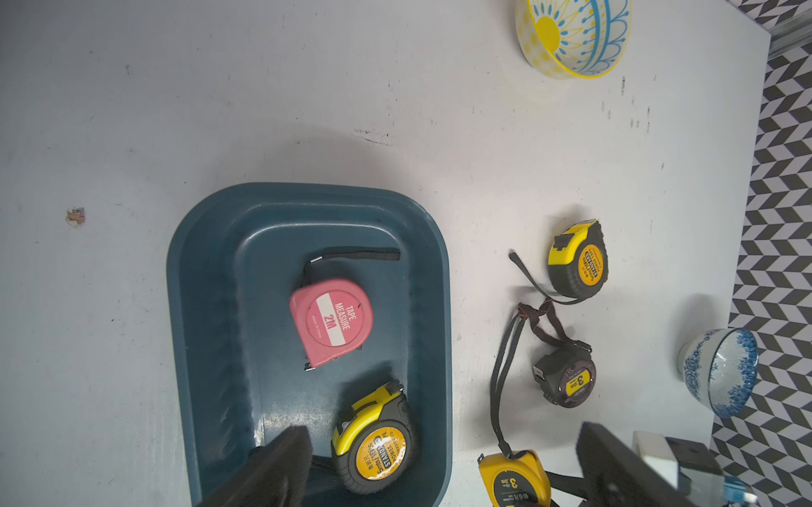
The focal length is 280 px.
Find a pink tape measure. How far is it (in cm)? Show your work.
Pixel: (331, 309)
Endpoints: (297, 289), (373, 319)
Apparent size = √((373 - 297)² + (319 - 289)²) = 82 px
Actual size ≈ 6.5 cm
Distance = focal length × actual size / apparent size = 280 × 6.5 / 82 = 22.2 cm
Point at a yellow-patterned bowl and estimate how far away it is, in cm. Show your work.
Pixel: (573, 34)
Endpoints: (519, 39), (627, 39)
Apparent size = 627 - 519 = 108 px
Actual size ≈ 11.1 cm
Distance = focal length × actual size / apparent size = 280 × 11.1 / 108 = 28.8 cm
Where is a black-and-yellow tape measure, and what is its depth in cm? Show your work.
Pixel: (376, 435)
Endpoints: (332, 451), (413, 428)
Apparent size = √((413 - 332)² + (451 - 428)²) = 84 px
Actual size ≈ 6.9 cm
Distance = focal length × actual size / apparent size = 280 × 6.9 / 84 = 23.0 cm
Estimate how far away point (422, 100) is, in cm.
27.3
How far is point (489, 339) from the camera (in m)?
0.317
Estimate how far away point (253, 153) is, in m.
0.226
